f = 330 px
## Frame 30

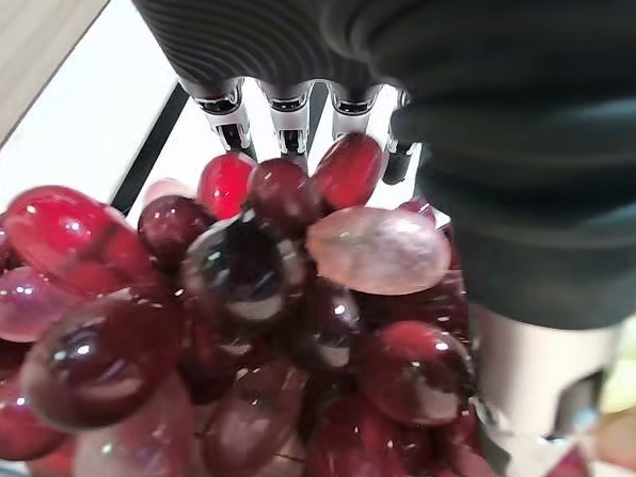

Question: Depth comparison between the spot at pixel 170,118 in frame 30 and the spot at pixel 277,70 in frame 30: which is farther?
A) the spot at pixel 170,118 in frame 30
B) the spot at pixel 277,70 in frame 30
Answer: A) the spot at pixel 170,118 in frame 30

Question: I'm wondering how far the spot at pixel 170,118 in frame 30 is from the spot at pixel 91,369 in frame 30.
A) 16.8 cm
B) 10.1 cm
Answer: A) 16.8 cm

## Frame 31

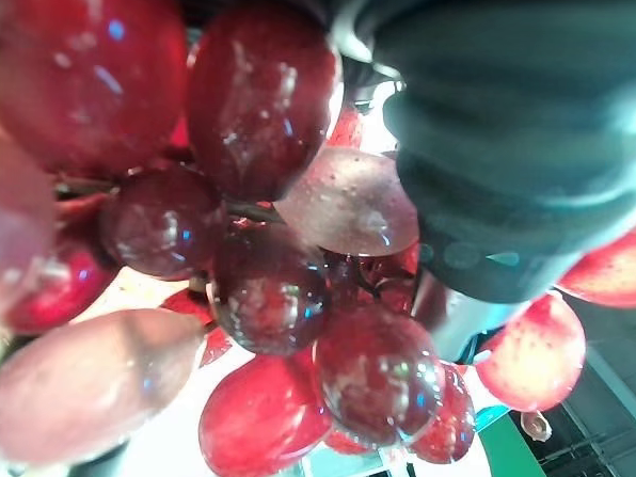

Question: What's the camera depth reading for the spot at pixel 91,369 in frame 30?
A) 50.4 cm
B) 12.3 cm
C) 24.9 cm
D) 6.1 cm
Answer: D) 6.1 cm

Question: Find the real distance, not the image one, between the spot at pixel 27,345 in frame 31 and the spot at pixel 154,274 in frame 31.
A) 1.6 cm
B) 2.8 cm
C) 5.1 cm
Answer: B) 2.8 cm

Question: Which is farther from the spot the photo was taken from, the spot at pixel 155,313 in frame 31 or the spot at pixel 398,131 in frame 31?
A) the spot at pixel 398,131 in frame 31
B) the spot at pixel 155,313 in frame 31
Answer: B) the spot at pixel 155,313 in frame 31

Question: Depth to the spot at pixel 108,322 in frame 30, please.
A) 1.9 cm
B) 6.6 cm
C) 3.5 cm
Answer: B) 6.6 cm

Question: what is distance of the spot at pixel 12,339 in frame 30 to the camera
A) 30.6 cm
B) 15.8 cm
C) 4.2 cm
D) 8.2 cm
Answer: D) 8.2 cm

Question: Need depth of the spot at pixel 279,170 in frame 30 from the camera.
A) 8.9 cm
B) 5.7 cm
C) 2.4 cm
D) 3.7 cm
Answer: A) 8.9 cm

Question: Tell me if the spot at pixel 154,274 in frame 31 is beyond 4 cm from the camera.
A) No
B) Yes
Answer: B) Yes

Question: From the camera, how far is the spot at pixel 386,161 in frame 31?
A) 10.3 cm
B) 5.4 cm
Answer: A) 10.3 cm

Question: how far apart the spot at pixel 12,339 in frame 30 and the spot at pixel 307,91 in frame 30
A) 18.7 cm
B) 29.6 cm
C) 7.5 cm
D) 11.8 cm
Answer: D) 11.8 cm

